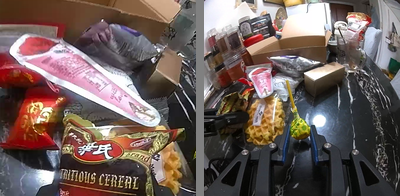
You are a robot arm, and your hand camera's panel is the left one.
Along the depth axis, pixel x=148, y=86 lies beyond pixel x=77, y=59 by 56 mm.
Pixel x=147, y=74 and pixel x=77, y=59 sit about 103 mm from each other.
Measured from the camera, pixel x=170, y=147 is 147 mm away.
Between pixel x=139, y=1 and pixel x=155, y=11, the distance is 58 mm.
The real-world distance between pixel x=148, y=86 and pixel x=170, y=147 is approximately 101 mm.
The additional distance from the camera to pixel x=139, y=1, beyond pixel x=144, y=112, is 161 mm.
